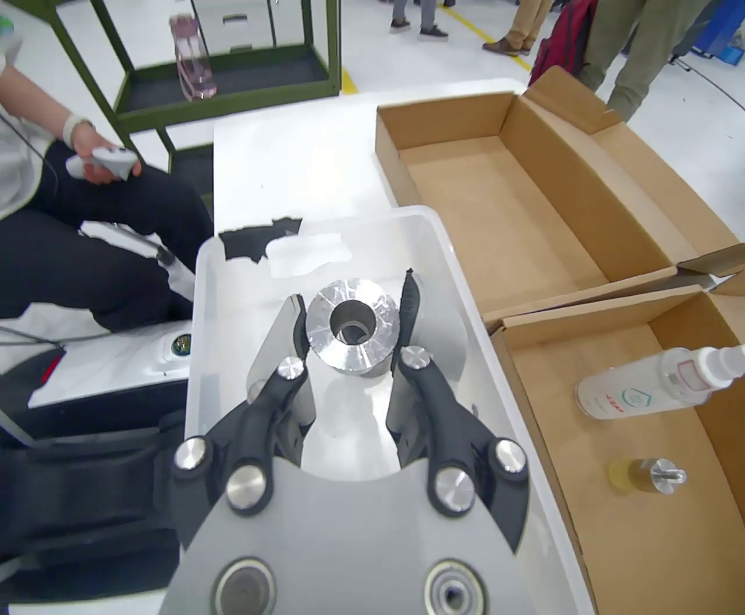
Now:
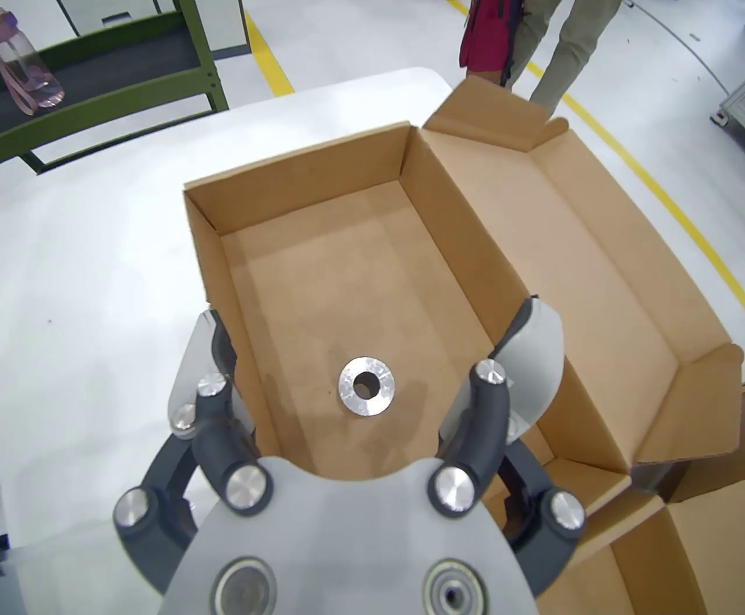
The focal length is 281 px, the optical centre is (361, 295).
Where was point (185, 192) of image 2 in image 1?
[378, 110]
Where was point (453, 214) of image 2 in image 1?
[544, 144]
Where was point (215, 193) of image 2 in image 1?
[397, 116]
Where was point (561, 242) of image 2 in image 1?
[618, 174]
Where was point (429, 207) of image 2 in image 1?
[524, 147]
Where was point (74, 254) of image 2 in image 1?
[282, 155]
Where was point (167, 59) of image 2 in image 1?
[300, 75]
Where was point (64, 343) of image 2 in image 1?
[277, 198]
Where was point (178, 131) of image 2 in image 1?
[346, 99]
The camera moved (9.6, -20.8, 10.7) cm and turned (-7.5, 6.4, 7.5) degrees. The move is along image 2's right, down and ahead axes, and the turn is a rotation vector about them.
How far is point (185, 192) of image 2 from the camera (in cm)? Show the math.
In image 1: (378, 110)
Lens distortion: small
Without the rotation = (378, 110) rotated by (7.5, -6.4, -7.5) degrees = (317, 52)
Shift in y = 52 - 192 = -140 px
Pixels from centre = 52 - 295 = -243 px
Depth = (focal length * move down - pixels from centre * move ahead) / shift = (281 * (-20.8) - (-243) * 10.7) / (-140) = (-5844.8 - (-2600.1)) / (-140) = -3244.7 / (-140) = 23.2 cm
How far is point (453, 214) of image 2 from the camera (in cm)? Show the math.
In image 1: (544, 144)
Lens distortion: too large to triangulate
Estimated depth: about 24.6 cm
